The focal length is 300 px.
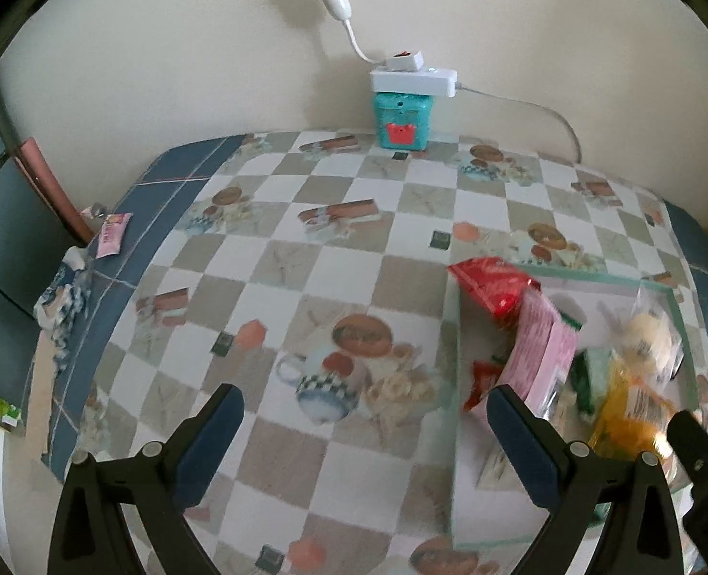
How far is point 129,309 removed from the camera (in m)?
0.302

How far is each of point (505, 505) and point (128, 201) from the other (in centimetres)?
74.8

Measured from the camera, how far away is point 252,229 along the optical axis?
341 millimetres

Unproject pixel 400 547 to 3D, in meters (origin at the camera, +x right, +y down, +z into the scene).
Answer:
(0.032, 0.187, 0.149)

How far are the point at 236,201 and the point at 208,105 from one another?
11.54 inches

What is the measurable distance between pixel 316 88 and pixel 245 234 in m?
0.283

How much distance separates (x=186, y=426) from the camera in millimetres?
73

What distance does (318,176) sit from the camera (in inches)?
15.12

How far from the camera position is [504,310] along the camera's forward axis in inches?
7.14

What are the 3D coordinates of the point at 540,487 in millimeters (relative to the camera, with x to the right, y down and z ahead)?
(53, 56, 56)

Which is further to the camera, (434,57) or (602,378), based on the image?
(434,57)

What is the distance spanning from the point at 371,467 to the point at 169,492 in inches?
6.73

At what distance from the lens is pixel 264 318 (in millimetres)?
270

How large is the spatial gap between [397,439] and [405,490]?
4.1cm

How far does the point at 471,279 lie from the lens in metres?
0.203

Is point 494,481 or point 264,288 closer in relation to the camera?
point 494,481

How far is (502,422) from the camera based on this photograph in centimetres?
8.5

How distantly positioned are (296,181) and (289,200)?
0.042 m

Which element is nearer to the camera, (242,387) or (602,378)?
(602,378)

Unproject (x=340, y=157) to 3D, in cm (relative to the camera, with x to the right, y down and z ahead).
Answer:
(-2.0, -19.3, 40.7)

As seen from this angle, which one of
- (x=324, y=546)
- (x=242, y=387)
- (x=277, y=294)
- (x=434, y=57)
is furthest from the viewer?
(x=434, y=57)

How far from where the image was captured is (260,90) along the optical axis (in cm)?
42.4

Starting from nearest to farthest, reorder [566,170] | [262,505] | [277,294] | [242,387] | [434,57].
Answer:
[262,505] → [242,387] → [277,294] → [434,57] → [566,170]
